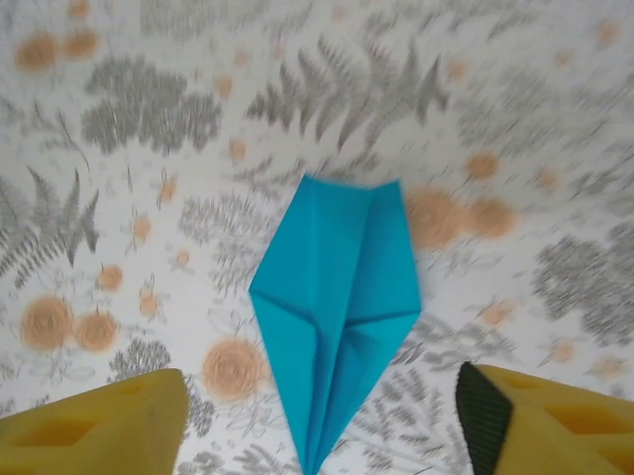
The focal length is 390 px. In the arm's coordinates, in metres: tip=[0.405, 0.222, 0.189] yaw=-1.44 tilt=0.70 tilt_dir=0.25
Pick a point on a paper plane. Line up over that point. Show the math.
Paper plane: at (337, 298)
Going straight down, the gripper lands at: (347, 354)
Gap right in the picture: about -0.004 m
Gap up in the picture: about 0.035 m
Picture right, in the arm's axes = (cos(yaw), sin(yaw)) = (cos(-1.44), sin(-1.44)) = (0.130, -0.991)
Picture up, in the arm's axes = (-sin(yaw), cos(yaw)) = (0.991, 0.130)
Move = gap right * picture right + gap up * picture up = -0.004 * (0.130, -0.991) + 0.035 * (0.991, 0.130) = (0.034, 0.009) m
New position = tip + move = (0.405, 0.222) + (0.034, 0.009) = (0.439, 0.231) m
Length of the move = sqrt(0.034^2 + 0.009^2) = 0.035 m
Lined up to begin with (within 0.02 m)? 0.035 >= 0.02, so no
